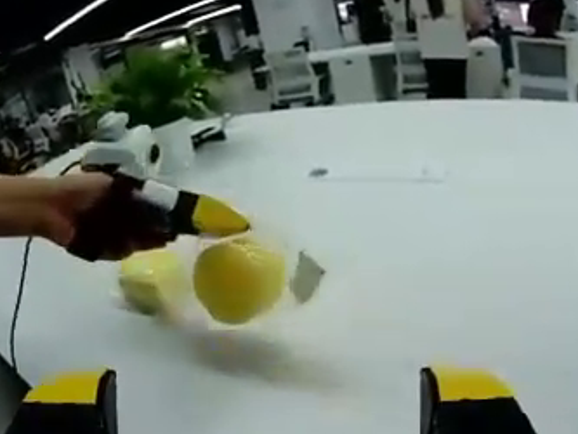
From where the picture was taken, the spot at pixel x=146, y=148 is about 35.1 cm away.
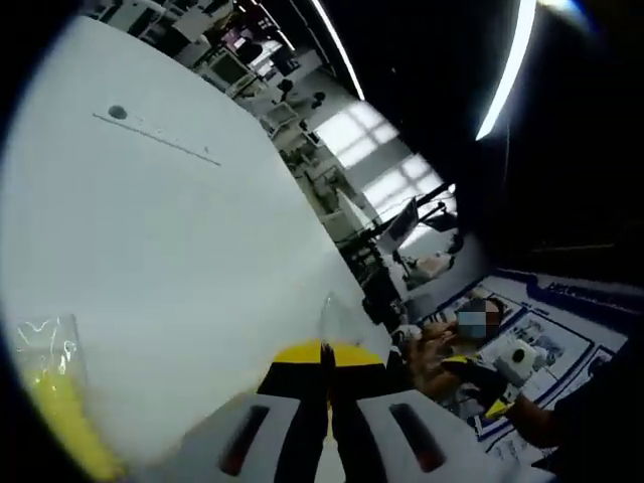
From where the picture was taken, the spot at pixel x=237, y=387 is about 15.7 cm away.
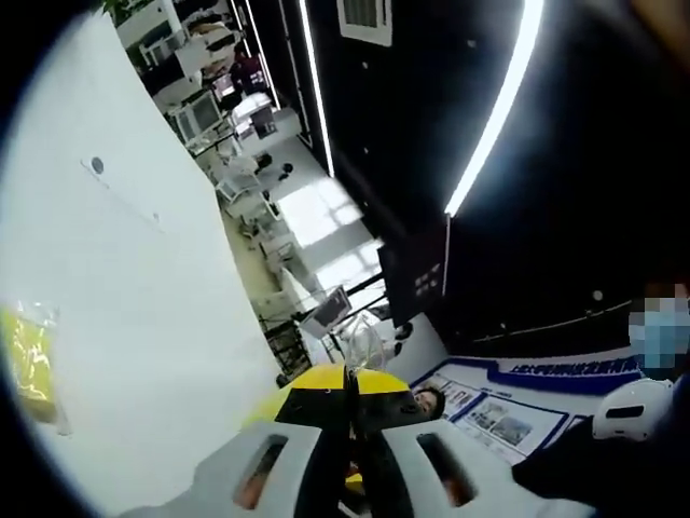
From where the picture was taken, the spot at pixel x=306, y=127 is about 554.0 cm away.
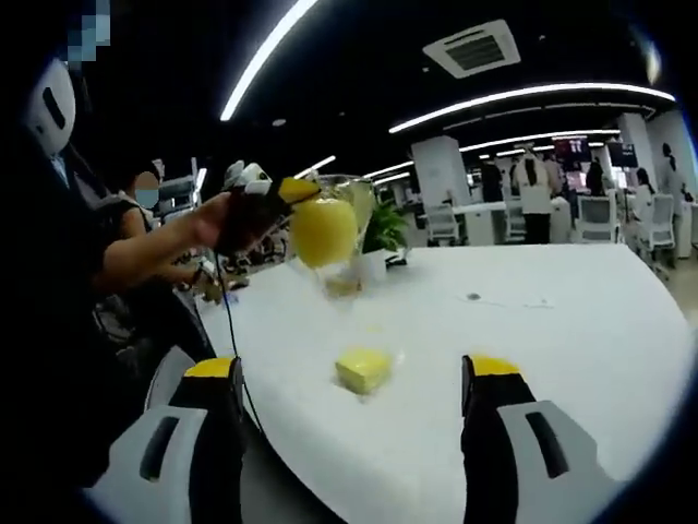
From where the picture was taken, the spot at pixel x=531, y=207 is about 193.6 cm away.
